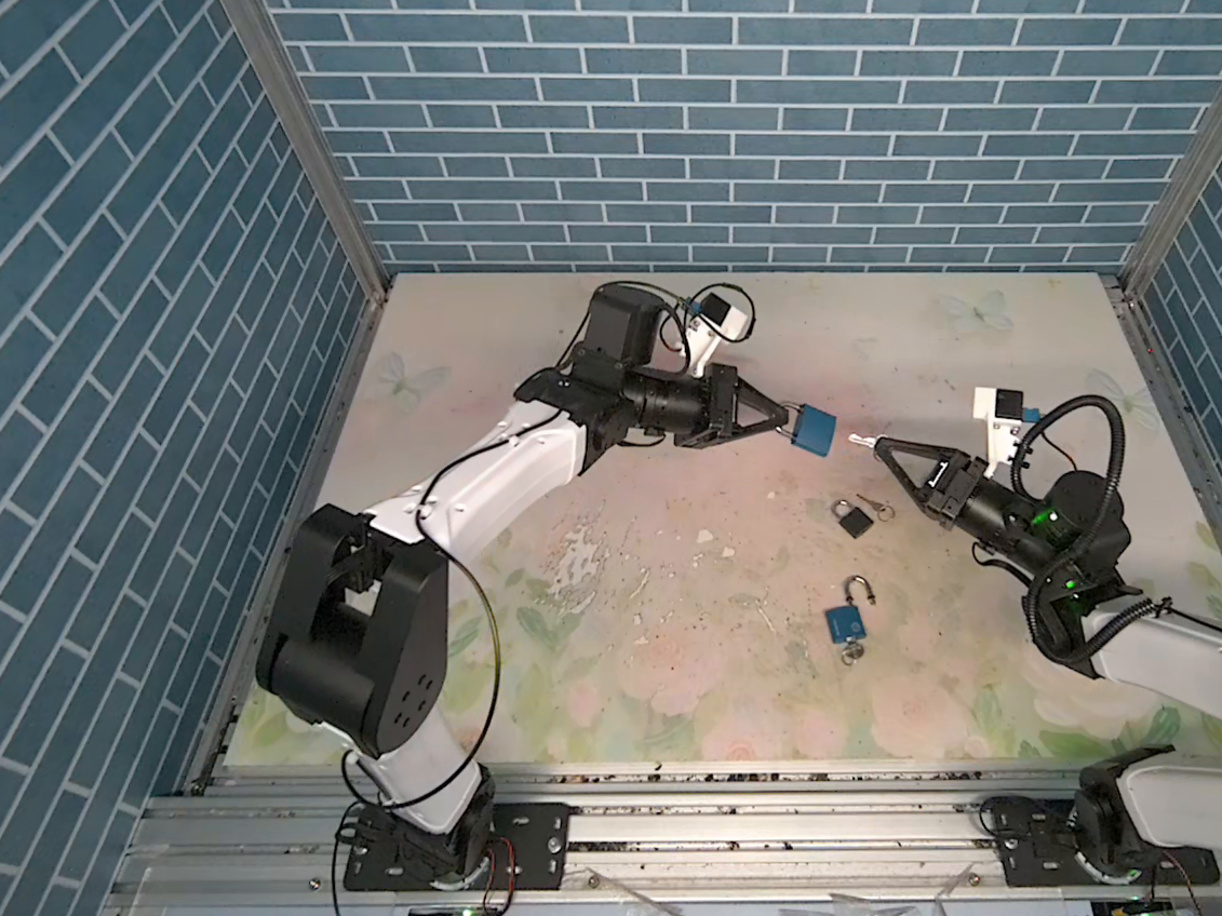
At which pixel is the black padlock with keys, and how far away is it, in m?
(856, 520), 0.978 m
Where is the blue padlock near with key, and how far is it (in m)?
(845, 623), 0.883 m
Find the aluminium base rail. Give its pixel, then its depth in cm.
(681, 877), 74.6 cm
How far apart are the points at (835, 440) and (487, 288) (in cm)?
67.3
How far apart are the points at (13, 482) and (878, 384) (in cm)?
91.6
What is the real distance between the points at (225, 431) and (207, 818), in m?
0.392
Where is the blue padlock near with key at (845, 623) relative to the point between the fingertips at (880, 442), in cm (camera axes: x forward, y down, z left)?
8.4, 21.1, 2.2
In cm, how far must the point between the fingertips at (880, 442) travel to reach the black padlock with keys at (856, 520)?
21.3
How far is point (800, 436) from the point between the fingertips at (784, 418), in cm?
2.4
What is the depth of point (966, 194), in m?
1.149
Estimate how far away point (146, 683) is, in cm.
77.5
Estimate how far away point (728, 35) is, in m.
0.960
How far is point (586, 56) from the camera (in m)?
0.983
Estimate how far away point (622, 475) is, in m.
1.020
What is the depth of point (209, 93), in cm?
87.2
